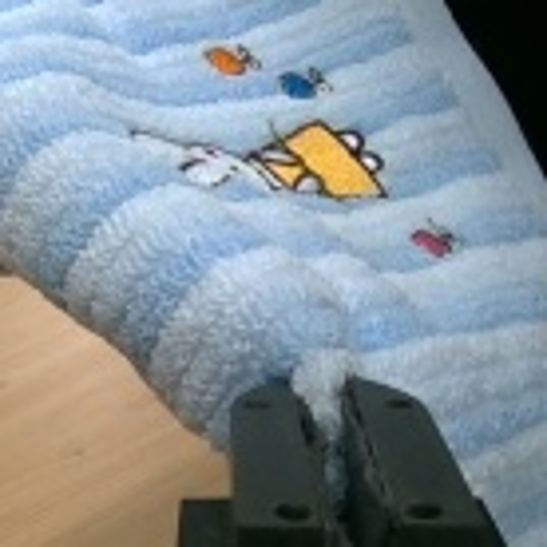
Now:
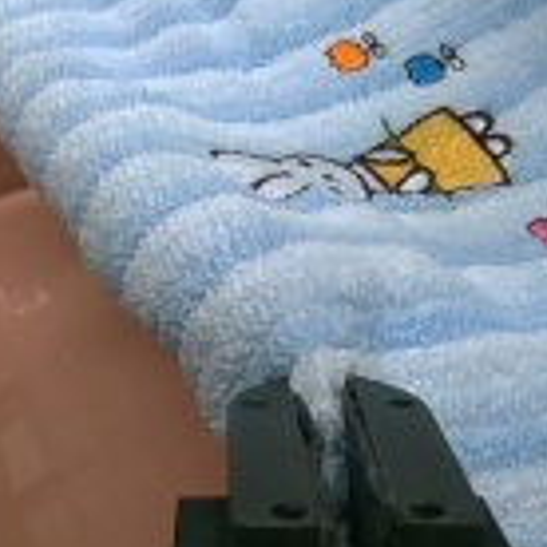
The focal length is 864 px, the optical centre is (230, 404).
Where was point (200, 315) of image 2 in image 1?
moved
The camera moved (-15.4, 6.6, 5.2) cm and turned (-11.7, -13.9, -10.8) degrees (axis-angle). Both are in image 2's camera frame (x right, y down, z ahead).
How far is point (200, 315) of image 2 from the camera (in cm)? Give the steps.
Match in image 1: it moved, so can't triangulate
Depth ≈ 12.2 cm
